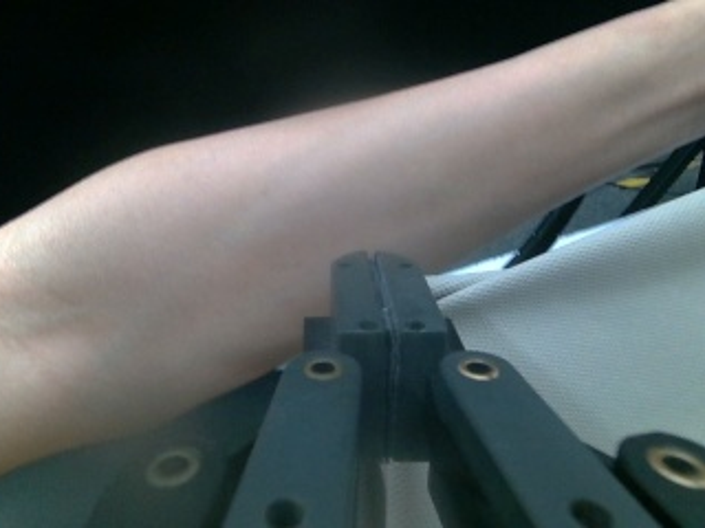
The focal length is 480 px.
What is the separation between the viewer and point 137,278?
0.128 m

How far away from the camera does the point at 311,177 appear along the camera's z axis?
5.53 inches

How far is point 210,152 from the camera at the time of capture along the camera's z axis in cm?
15.3

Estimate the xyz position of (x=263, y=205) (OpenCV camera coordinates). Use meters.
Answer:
(-0.026, -0.017, 0.139)

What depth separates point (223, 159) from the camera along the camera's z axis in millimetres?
148

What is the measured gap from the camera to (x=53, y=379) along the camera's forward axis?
0.411ft

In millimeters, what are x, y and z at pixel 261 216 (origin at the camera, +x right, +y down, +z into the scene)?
(-27, -14, 138)

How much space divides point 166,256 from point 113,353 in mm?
30

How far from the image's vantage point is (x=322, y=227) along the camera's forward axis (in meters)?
0.139

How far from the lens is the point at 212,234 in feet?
0.447

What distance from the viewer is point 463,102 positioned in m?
0.147

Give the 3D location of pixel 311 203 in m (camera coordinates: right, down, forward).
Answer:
(-0.012, -0.018, 0.139)

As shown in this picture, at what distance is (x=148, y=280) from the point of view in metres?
0.128
